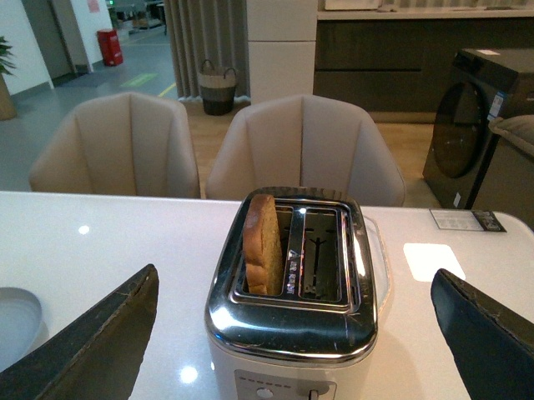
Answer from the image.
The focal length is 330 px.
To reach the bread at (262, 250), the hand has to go left.
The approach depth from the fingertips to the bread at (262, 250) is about 16.8 cm.
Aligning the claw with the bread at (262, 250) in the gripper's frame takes 1.3 cm to the left and 12.1 cm down.
